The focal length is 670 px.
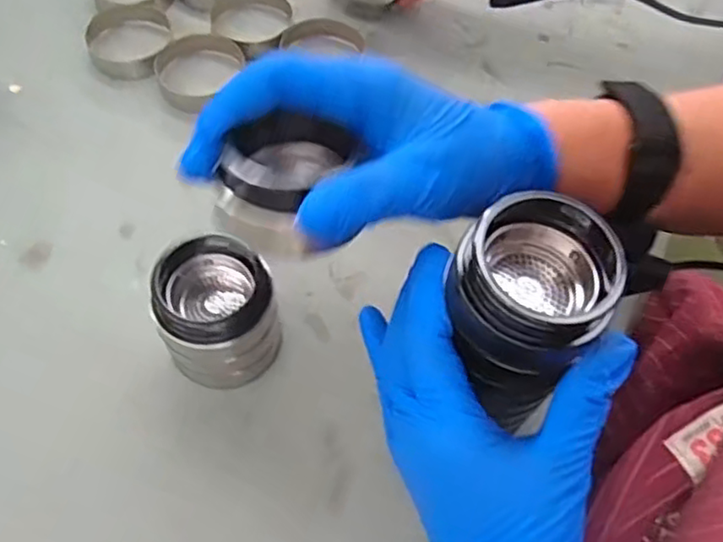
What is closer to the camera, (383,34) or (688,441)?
(688,441)

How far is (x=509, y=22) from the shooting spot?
22.18 inches

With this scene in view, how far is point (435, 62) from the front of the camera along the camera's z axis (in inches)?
21.24

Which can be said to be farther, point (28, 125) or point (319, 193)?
point (28, 125)

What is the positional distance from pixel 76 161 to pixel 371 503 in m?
0.31

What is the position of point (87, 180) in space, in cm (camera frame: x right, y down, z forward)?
(-18.9, -6.2, 45.8)

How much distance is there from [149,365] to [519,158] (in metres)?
0.24

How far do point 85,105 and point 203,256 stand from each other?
0.21 metres

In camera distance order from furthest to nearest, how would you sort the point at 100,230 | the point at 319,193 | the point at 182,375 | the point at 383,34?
the point at 383,34, the point at 100,230, the point at 182,375, the point at 319,193

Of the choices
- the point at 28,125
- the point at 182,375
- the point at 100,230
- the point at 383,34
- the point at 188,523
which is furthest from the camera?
the point at 383,34

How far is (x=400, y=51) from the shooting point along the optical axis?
1.772ft

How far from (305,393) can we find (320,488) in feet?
0.17

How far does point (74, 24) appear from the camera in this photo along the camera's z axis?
52.7cm

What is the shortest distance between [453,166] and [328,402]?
16.4 cm

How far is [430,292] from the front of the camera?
27.6cm

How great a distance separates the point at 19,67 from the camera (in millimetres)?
507

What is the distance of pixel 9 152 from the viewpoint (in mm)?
467

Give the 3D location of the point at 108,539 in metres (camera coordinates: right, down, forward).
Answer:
(-0.129, 0.137, 0.340)

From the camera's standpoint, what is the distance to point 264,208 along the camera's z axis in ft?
0.84

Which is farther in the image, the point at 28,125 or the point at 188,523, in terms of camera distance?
the point at 28,125

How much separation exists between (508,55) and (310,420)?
350 millimetres

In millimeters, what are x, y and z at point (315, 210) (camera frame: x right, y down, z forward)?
(-18, -23, 254)

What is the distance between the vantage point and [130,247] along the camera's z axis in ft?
1.40
